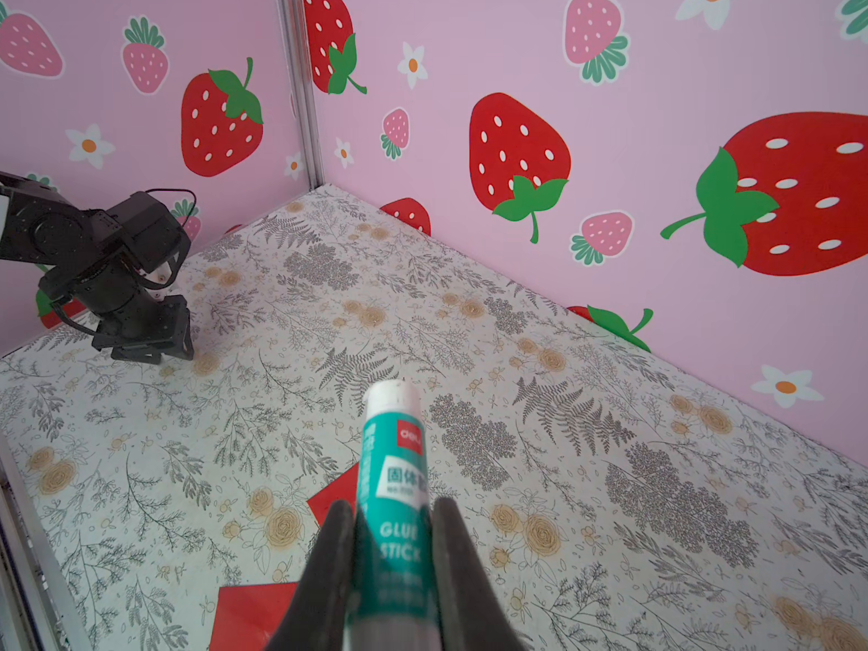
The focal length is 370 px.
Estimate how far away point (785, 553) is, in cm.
39.2
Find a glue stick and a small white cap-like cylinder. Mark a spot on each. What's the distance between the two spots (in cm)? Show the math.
Glue stick: at (394, 589), depth ≈ 6.8 cm
Small white cap-like cylinder: at (391, 395), depth ≈ 10.9 cm
Difference in the image plane ≈ 2.5 cm
Depth difference = 10.9 - 6.8 = 4.1 cm
Straight-line distance = sqrt(difference in the image plane^2 + depth difference^2) = sqrt(2.5^2 + 4.1^2) = 4.8 cm
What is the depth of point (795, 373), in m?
0.46
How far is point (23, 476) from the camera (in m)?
0.44
